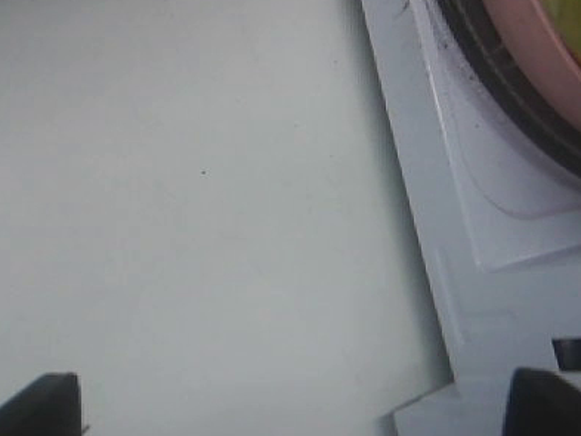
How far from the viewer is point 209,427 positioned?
26.3 centimetres

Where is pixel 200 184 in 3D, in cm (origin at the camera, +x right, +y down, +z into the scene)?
(-3.4, -1.3, 27.8)

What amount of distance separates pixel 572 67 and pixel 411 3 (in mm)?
63

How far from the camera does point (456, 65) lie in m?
0.293

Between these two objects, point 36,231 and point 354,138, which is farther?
point 354,138

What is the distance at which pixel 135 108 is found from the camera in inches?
10.69

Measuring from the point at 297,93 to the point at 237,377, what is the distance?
11.9 cm

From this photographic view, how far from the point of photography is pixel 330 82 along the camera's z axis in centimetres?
31.7

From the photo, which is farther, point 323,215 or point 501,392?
point 323,215

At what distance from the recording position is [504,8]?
0.274 meters

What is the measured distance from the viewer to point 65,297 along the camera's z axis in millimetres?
246

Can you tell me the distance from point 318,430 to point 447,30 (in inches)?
6.43

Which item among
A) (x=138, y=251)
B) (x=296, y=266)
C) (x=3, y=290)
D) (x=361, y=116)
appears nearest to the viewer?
(x=3, y=290)

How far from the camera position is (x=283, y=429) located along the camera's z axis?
277mm

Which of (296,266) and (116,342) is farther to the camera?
(296,266)

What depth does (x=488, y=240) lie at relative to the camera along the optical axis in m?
0.279

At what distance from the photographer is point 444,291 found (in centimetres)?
28.7

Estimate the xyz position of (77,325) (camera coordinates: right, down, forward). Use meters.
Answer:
(-0.071, 0.036, 0.246)

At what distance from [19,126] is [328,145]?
12.3 cm

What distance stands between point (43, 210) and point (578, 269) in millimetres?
174

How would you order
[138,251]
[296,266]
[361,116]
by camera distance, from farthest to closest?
[361,116] → [296,266] → [138,251]

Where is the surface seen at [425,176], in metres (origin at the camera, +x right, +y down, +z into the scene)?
(0.053, -0.016, 0.289)

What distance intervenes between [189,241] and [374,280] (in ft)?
0.276
